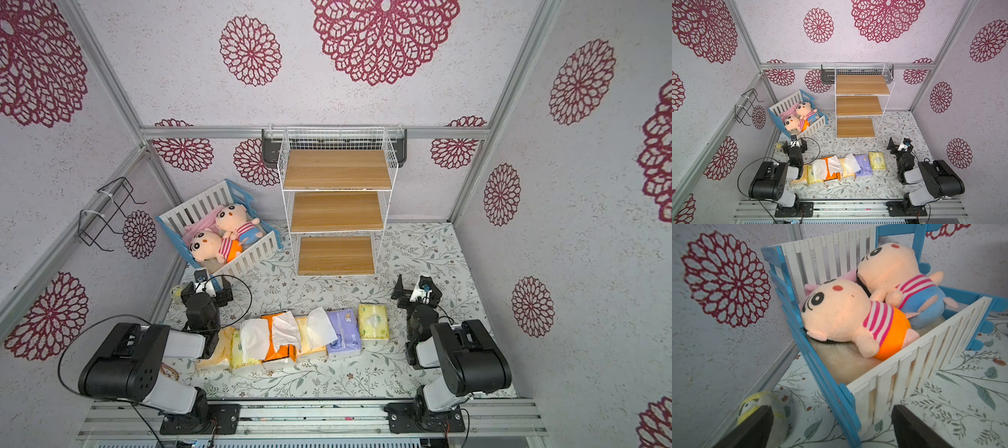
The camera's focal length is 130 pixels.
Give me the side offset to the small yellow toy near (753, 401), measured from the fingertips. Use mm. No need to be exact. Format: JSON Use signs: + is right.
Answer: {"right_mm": -112}
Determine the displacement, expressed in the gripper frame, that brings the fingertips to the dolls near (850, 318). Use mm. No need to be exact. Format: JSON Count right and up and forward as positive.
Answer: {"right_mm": 20, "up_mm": 28, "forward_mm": 109}
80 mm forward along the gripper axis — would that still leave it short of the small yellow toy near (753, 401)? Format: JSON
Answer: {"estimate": false}
